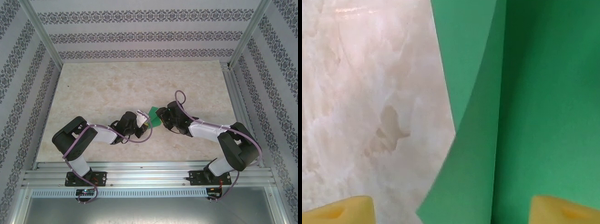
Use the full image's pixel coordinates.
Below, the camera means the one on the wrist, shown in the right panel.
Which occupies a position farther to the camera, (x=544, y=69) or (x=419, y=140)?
(x=419, y=140)

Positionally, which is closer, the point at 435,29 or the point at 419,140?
the point at 435,29

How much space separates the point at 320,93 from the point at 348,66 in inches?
3.09

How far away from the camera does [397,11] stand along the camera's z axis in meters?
0.20

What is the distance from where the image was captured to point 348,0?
0.24 m

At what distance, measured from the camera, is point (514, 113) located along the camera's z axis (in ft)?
0.51

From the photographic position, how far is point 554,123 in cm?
14.2

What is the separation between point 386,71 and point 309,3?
12.1cm

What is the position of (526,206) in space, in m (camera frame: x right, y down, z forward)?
(0.034, 0.042, 0.167)

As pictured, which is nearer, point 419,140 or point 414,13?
point 414,13

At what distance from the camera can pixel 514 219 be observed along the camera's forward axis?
176 millimetres

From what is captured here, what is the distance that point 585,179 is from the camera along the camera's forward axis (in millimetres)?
139

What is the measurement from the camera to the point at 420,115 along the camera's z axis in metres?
0.21

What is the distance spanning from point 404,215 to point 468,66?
0.474 ft

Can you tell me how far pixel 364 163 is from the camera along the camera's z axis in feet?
0.98

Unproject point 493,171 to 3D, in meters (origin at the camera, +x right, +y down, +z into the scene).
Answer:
(0.019, 0.026, 0.162)

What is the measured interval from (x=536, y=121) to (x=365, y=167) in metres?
0.19

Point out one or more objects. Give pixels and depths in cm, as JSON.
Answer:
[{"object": "desk", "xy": [324, 37], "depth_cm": 28.9}]
